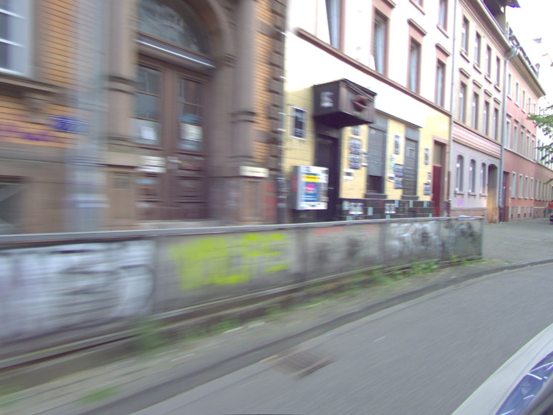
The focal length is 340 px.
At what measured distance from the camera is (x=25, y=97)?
4540 mm

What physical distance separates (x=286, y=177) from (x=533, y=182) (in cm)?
3254

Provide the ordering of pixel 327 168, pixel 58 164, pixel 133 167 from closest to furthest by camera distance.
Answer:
1. pixel 58 164
2. pixel 133 167
3. pixel 327 168

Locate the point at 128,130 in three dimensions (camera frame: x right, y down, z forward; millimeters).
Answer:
(-2664, -1331, 6059)

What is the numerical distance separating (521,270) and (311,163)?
5.25 metres

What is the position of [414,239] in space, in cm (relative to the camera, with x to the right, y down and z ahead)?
(263, 58, 665)

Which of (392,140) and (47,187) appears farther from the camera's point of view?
(392,140)

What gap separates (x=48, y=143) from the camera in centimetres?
476

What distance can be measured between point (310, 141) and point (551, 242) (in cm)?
988

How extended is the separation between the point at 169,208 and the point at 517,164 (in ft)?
93.9

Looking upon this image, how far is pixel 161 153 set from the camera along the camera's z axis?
258 inches

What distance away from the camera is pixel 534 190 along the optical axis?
1275 inches

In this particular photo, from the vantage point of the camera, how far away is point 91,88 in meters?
2.69

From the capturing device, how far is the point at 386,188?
39.2 feet

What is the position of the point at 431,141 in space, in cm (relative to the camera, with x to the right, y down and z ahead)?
(650, -268, 1470)

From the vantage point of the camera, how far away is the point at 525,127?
28.2 m

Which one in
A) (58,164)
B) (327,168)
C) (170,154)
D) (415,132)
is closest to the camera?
(58,164)

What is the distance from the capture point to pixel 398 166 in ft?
41.5

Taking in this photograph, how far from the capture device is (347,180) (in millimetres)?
10347

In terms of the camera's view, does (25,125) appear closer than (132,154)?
Yes

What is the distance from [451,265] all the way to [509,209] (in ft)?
74.4

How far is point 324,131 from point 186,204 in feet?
14.6
